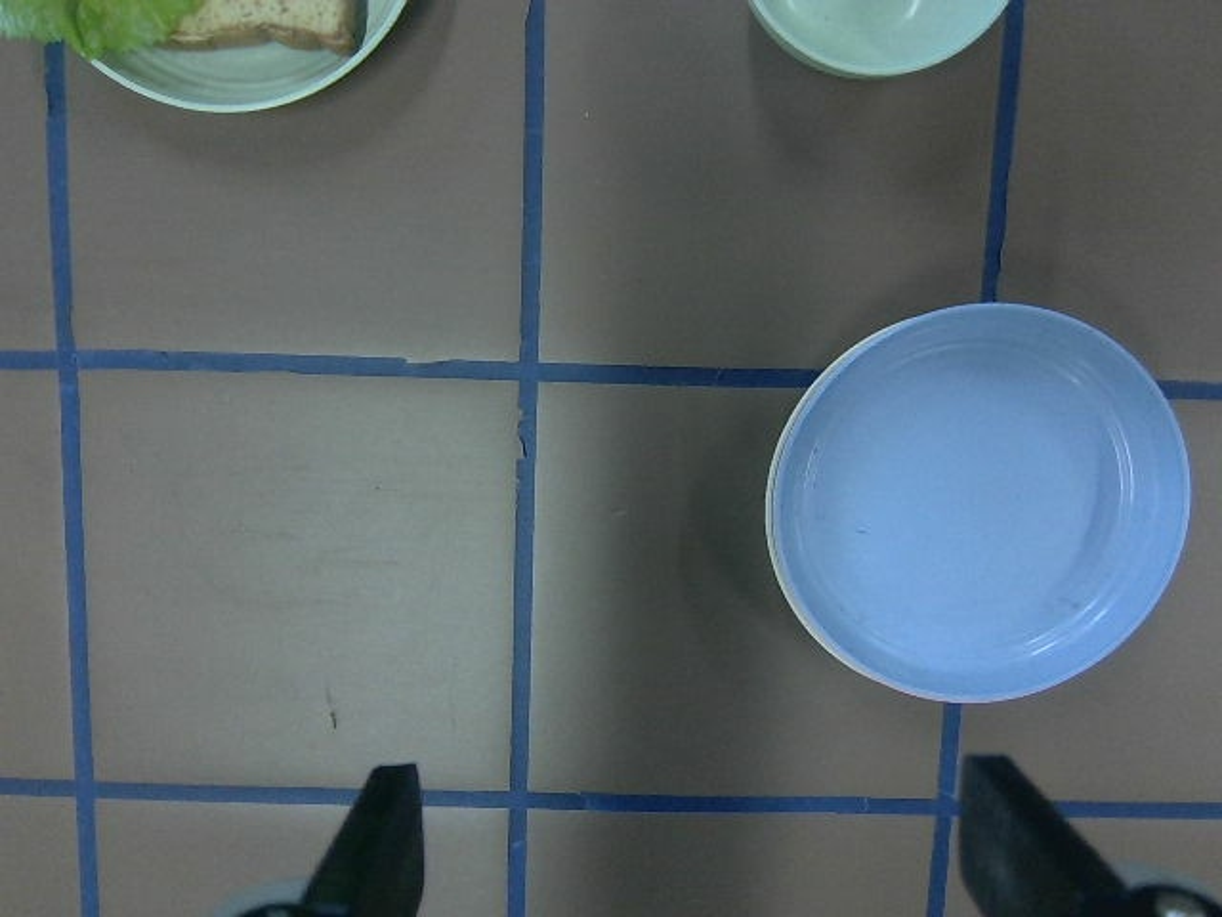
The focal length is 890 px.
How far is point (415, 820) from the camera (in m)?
0.143
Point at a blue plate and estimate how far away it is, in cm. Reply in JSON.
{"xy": [978, 482], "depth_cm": 47.6}
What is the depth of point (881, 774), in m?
0.500
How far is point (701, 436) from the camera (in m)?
0.476
